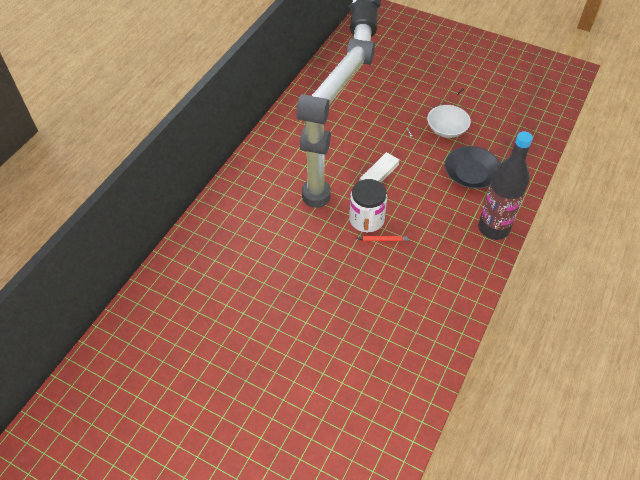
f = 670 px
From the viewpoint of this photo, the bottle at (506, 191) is 1.43 metres away.
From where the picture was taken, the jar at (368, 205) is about 1.50 metres away.
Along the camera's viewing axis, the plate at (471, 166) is 1.69 metres out.
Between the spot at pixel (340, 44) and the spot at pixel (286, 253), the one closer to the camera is the spot at pixel (286, 253).
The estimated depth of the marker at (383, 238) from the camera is 1.56 metres.
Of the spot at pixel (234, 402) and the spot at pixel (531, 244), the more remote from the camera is the spot at pixel (531, 244).
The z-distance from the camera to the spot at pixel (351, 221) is 1.58 metres.
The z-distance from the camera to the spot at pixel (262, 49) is 1.69 metres.
